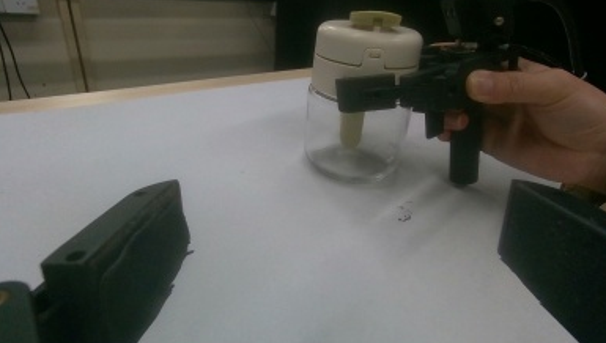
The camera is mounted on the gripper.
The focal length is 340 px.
Q1. Guess how far the jar at pixel (364,54) is from the lens. (in metres) A rough figure will do.
A1. 0.23 metres

Q2. Guess how far the yellowish handle at pixel (375,18) is from the lens. (in metres) A rough figure will do.
A2. 0.23 metres

Q3. Guess how far pixel (535,304) is from the lens. (in metres) A rough figure will do.
A3. 0.20 metres

Q4. Guess how far pixel (373,339) is from the lens. (in metres) A rough figure will do.
A4. 0.17 metres

